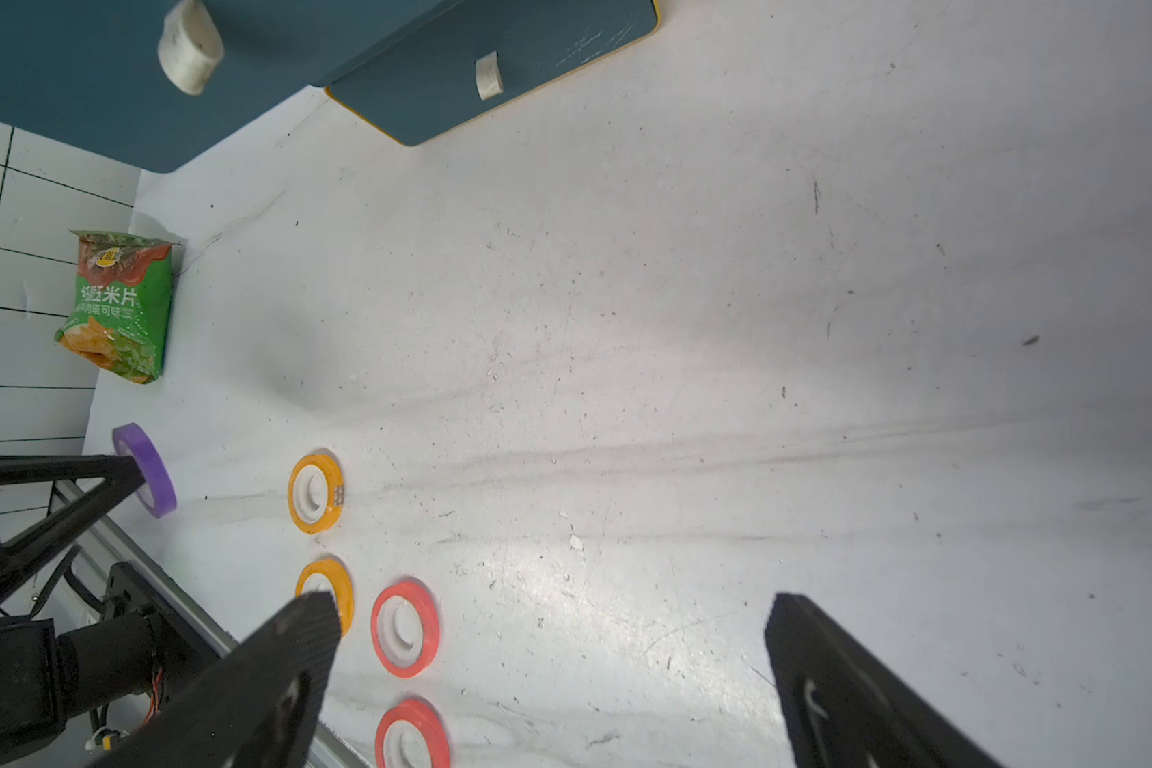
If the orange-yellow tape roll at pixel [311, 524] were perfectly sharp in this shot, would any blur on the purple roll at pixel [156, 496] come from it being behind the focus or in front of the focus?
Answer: in front of the focus
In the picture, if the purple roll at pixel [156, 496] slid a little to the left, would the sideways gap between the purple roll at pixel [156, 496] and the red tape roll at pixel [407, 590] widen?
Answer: yes
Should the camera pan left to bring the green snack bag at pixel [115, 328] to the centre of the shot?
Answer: yes
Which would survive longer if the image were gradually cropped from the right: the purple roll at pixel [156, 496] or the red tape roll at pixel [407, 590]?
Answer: the purple roll
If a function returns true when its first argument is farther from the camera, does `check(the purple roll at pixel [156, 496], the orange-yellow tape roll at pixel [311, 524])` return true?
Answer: no
